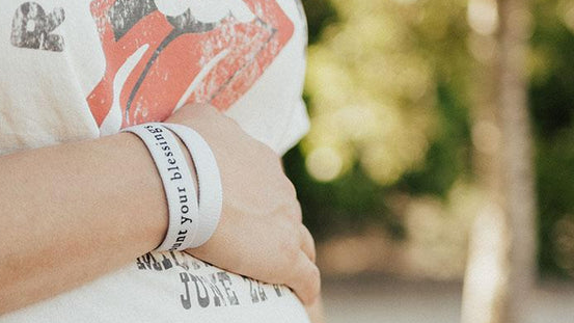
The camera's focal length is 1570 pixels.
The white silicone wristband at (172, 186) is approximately 1.3 cm in width.
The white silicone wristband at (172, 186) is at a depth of 72.0 cm.
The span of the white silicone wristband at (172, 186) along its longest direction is 6.0 cm.
